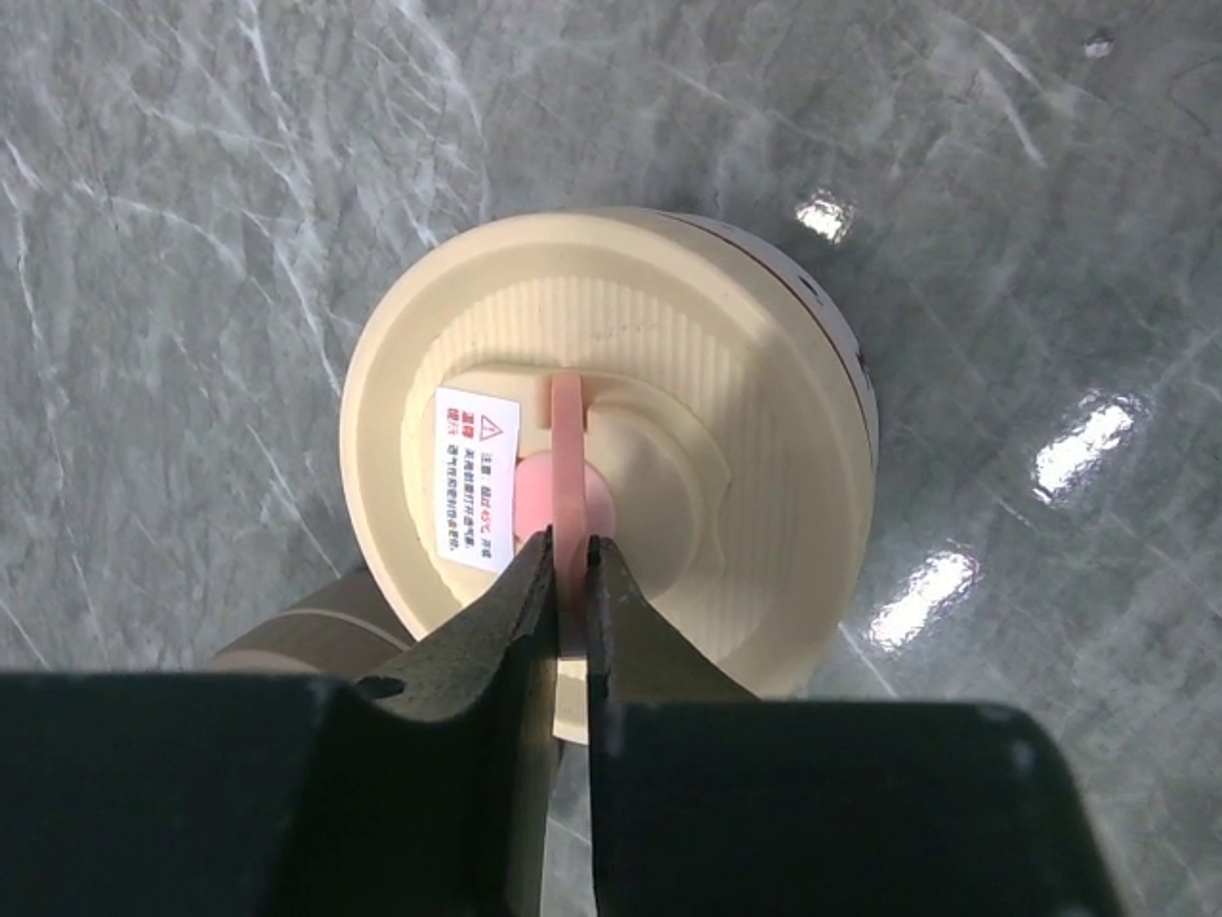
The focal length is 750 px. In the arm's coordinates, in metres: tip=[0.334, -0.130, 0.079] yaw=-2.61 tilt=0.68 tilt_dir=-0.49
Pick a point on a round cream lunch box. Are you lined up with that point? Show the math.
Round cream lunch box: pixel (764, 438)
Where the gripper would land if it went straight down: (687, 455)
Error right in the image ≈ 0.033 m
Error up in the image ≈ 0.025 m
Image right, in the arm's axes = (cos(yaw), sin(yaw)) = (cos(-2.61), sin(-2.61)) = (-0.862, -0.507)
Image up, in the arm's axes = (-sin(yaw), cos(yaw)) = (0.507, -0.862)
Move = error right × image right + error up × image up = 0.033 × (-0.862, -0.507) + 0.025 × (0.507, -0.862) = (-0.016, -0.038) m
Target = tip + move = (0.334, -0.130) + (-0.016, -0.038) = (0.318, -0.168) m
Distance to move = √((-0.016)² + (-0.038)²) = 0.041 m
Lined up (within 0.02 m)? 0.041 ≥ 0.02, so no
